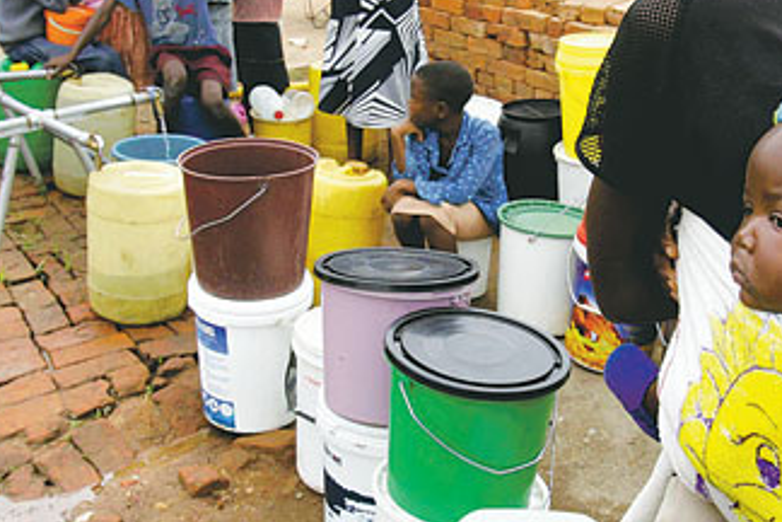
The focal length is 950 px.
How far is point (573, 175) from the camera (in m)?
4.17
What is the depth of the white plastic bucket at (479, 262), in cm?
421.9
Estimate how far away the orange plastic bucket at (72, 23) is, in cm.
593.0
